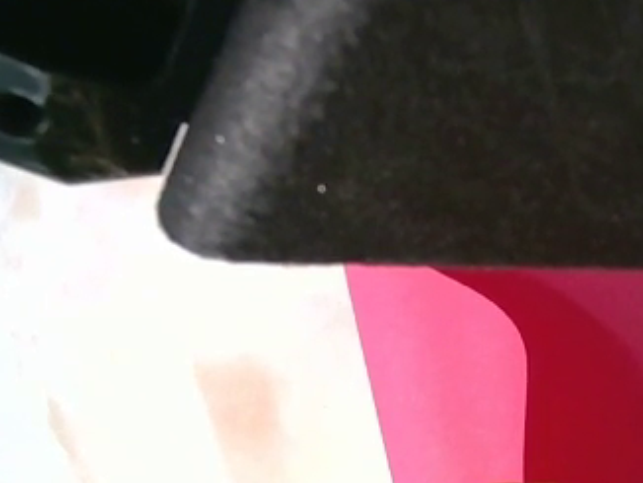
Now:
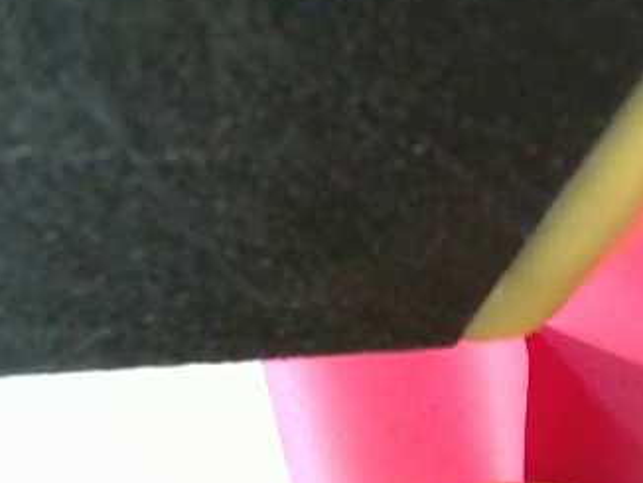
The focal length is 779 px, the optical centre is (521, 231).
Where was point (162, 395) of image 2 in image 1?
[289, 372]
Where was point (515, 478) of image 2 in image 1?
moved
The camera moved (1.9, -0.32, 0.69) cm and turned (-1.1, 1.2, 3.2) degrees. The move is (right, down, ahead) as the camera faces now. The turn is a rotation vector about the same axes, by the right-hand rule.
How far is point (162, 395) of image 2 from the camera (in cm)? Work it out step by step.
Match in image 1: (289, 372)
Lens distortion: small
Corrected for the turn = (289, 372) rotated by (1.1, -1.2, -3.2) degrees = (280, 371)
Parallax in x = 280 - 162 = 118 px
Pixels from centre = 280 - 521 = -241 px
Depth = (focal length * move right - pixels from centre * move ahead) / parallax = (779 * 1.9 - (-241) * 0.69) / 118 = (1480.1 - (-166.29)) / 118 = 1646.39 / 118 = 14.0 cm
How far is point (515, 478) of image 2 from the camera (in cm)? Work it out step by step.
Match in image 1: it moved, so can't triangulate
Depth: about 9.6 cm
